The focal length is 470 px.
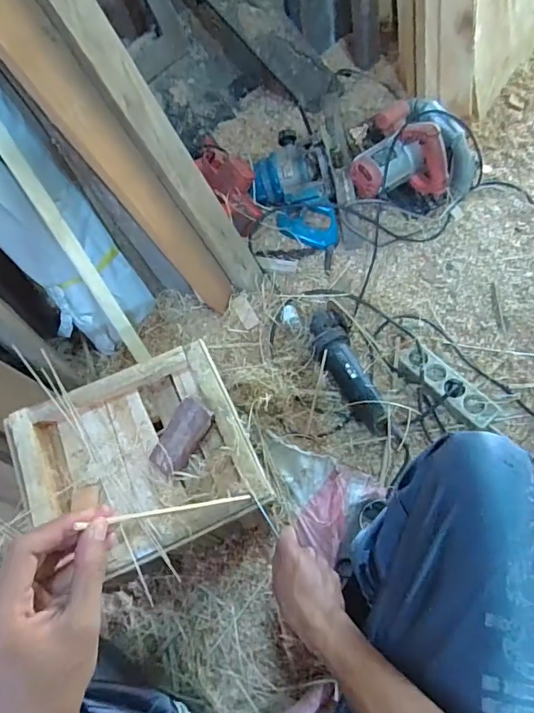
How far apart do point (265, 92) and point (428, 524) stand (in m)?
1.297

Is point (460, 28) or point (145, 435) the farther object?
point (460, 28)

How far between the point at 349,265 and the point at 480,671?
83.6cm

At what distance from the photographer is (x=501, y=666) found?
367 mm

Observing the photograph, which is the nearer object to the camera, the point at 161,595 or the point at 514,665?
the point at 514,665

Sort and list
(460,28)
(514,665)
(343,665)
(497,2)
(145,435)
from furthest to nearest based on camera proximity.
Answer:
(497,2) → (460,28) → (145,435) → (343,665) → (514,665)

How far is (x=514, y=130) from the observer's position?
4.097 feet

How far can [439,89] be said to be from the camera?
1075mm

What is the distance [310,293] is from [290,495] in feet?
1.417

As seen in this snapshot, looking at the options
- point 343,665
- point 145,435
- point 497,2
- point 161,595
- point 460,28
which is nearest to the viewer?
point 343,665

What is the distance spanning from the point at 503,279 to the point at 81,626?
1048mm

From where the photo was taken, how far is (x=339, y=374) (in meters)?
0.918

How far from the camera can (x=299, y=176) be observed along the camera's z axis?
1084 mm

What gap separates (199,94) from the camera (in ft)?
4.032

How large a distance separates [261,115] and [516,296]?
80.9 cm

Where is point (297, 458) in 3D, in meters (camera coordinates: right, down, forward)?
(0.058, 0.190, 0.886)

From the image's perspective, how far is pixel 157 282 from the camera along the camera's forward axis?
3.375ft

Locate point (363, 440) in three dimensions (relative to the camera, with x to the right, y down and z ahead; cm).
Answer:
(18.5, 16.1, 90.8)

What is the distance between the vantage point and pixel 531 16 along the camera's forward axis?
50.15 inches

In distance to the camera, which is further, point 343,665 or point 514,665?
point 343,665

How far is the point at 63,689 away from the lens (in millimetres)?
264

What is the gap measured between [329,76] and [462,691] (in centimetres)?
128.8

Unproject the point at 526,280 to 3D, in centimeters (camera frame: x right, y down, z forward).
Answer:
(56.7, -16.6, 103.1)
